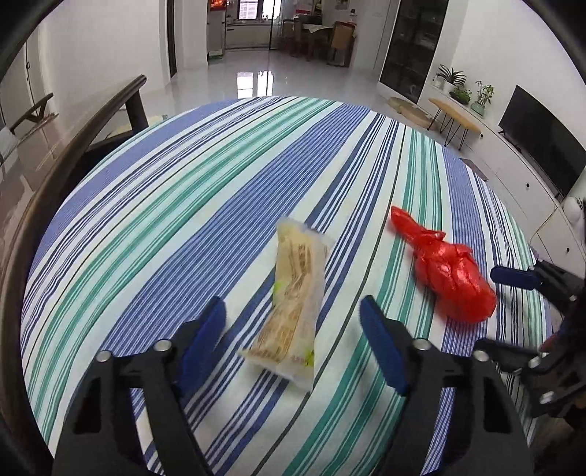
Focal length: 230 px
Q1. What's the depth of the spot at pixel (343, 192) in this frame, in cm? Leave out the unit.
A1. 20.7

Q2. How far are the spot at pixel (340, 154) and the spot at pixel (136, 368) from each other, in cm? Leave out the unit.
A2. 26.9

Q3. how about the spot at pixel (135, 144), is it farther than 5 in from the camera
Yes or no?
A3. yes

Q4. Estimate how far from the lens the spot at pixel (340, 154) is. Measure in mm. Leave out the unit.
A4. 247

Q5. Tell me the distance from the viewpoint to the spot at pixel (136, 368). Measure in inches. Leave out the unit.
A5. 2.4

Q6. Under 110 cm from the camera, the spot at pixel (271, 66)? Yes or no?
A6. no

